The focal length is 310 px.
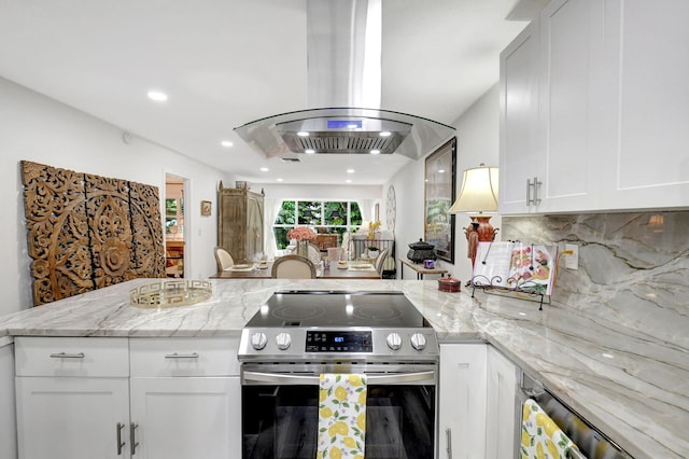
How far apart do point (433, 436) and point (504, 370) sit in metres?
0.39

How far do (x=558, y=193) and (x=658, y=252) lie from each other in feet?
1.21

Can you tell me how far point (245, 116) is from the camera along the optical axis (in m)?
3.05

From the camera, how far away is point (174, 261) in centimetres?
623

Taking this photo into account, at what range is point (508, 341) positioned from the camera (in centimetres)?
110

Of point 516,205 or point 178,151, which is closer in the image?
point 516,205

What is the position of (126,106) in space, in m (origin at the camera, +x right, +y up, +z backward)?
(-1.94, 1.10, -2.75)

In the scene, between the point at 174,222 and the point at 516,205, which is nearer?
the point at 516,205

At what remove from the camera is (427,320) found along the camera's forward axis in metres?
1.34

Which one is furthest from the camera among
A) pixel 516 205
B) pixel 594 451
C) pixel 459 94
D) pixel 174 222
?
pixel 174 222

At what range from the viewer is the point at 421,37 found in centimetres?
170

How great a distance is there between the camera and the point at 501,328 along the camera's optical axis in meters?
1.24

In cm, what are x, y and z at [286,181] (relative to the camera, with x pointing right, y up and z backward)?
(-148, 123, -793)

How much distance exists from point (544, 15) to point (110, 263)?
3.76 metres

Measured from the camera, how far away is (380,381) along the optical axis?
3.84ft

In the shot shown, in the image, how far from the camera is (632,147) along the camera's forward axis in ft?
2.85

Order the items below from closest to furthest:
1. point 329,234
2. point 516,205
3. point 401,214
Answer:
point 516,205, point 401,214, point 329,234

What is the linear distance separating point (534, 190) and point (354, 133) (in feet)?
2.67

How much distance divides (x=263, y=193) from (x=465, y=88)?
20.1ft

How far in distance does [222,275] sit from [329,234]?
560 cm

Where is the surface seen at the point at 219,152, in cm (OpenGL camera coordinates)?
(-189, 116, -466)

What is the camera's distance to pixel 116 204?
126 inches

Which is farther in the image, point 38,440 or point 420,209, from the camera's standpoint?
point 420,209
